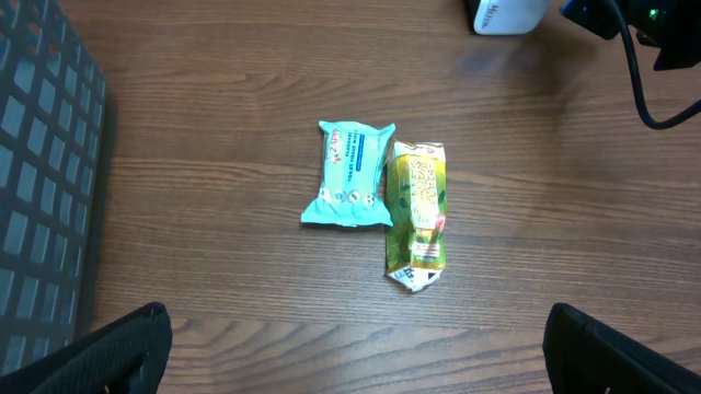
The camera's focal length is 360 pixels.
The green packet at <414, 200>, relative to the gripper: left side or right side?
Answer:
right
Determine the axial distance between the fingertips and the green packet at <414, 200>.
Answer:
22 cm
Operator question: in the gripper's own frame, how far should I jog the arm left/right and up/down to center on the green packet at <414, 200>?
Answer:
right by 6 cm; down by 7 cm
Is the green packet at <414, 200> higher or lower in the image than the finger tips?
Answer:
higher
